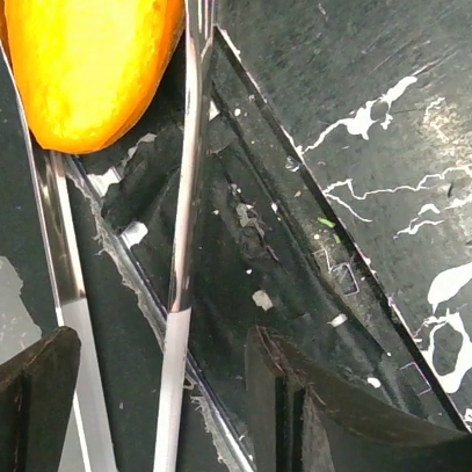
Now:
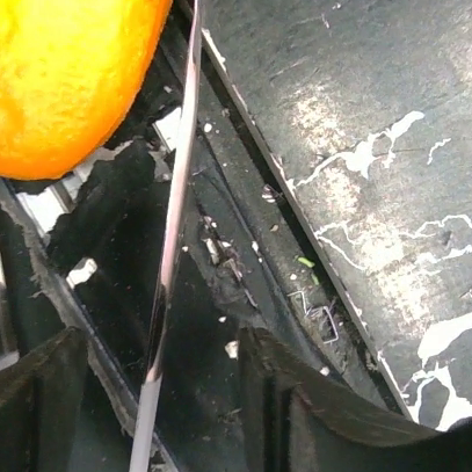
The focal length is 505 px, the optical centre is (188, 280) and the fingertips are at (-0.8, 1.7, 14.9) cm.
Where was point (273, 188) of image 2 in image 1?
[294, 158]
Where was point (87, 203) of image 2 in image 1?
[133, 175]
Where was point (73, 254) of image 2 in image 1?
[123, 217]
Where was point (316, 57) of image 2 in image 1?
[315, 40]
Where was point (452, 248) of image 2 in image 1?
[455, 198]
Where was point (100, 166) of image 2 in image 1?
[143, 146]
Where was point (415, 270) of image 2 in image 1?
[419, 221]
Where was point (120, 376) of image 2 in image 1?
[163, 320]
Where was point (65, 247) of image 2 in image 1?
[116, 211]
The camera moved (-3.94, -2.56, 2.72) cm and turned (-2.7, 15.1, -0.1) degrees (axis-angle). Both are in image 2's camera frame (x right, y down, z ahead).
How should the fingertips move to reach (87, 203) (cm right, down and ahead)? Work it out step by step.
Same point in image 1: (133, 175)
Lens distortion: small
With the camera's turn undone = (133, 175) rotated by (2.7, -15.1, 0.1) degrees = (-10, 142)
Shift in x = -10 - 87 = -97 px
Pixels from centre = -10 - 188 = -198 px
Depth = (focal length × move right - pixels from centre × move ahead) / shift = (505 × (-3.94) - (-198) × 2.72) / (-97) = (-1989.7 - (-538.56)) / (-97) = -1451.14 / (-97) = 15.0 cm
Right of the camera = (x - centre x) × depth / focal length = (87 - 188) × 15.0 / 505 = -3.0 cm
Down from the camera = (y - centre y) × depth / focal length = (203 - 280) × 15.0 / 505 = -2.3 cm
From the fingertips = (right, down, depth) - fingertips = (-3.0, -2.3, 15.0) - (-0.8, 1.7, 14.9) = (-2.2, -4.0, 0.1) cm
Would closing now pinch that exact spot? no
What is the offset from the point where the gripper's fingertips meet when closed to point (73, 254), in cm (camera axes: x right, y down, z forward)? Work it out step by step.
Same point in image 1: (123, 217)
Lens distortion: small
With the camera's turn undone = (123, 217) rotated by (2.7, -15.1, 0.1) degrees = (-21, 187)
Shift in x = -21 - 73 = -94 px
Pixels from centre = -21 - 188 = -209 px
Depth = (focal length × move right - pixels from centre × move ahead) / shift = (505 × (-3.94) - (-209) × 2.72) / (-94) = (-1989.7 - (-568.48)) / (-94) = -1421.22 / (-94) = 15.1 cm
Right of the camera = (x - centre x) × depth / focal length = (73 - 188) × 15.1 / 505 = -3.4 cm
Down from the camera = (y - centre y) × depth / focal length = (254 - 280) × 15.1 / 505 = -0.8 cm
From the fingertips = (right, down, depth) - fingertips = (-3.4, -0.8, 15.1) - (-0.8, 1.7, 14.9) = (-2.6, -2.5, 0.2) cm
Would closing now pinch that exact spot? no
